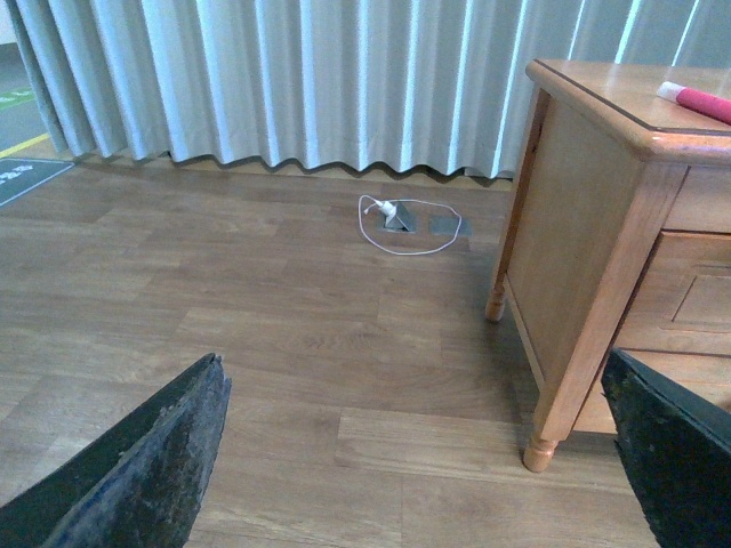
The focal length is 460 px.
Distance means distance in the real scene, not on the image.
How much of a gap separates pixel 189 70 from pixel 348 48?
544 millimetres

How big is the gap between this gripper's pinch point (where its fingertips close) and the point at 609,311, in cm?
46.4

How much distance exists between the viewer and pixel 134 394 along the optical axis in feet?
2.63

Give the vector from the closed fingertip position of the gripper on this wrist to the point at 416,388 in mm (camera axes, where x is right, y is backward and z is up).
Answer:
(83, -734, -180)

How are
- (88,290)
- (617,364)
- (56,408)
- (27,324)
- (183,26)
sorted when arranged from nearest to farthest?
1. (617,364)
2. (56,408)
3. (27,324)
4. (88,290)
5. (183,26)

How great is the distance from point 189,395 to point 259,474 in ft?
2.18

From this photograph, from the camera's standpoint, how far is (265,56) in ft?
4.74

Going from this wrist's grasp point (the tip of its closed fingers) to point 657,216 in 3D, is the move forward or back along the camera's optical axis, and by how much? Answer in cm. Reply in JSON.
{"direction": "forward", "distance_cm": 32.2}

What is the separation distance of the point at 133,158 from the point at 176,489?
185.7 cm

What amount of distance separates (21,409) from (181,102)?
1.16 meters

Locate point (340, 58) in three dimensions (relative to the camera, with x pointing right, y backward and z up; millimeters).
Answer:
(-79, -1481, 725)

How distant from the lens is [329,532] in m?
0.61

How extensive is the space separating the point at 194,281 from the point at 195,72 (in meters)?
0.83

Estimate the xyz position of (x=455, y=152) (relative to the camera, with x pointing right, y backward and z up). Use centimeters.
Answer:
(31.9, -161.8, 45.6)

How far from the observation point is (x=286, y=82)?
1.52 meters

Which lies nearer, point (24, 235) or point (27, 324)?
point (27, 324)

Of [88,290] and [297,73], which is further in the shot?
[297,73]

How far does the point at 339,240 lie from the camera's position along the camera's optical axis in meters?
1.29

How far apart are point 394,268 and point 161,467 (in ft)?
3.62

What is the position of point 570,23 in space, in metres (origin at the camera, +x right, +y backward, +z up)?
(0.608, -1.337, 0.762)

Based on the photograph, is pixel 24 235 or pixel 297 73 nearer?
pixel 24 235

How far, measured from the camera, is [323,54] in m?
1.47

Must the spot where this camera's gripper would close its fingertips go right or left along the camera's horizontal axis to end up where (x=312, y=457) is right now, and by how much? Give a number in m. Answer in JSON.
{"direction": "left", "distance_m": 0.092}

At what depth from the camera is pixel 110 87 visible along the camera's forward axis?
155.9 centimetres

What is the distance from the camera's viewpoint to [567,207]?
0.58 m

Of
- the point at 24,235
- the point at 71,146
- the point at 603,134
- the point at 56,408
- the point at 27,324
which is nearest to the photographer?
the point at 603,134

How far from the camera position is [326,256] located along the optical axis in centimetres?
121.1
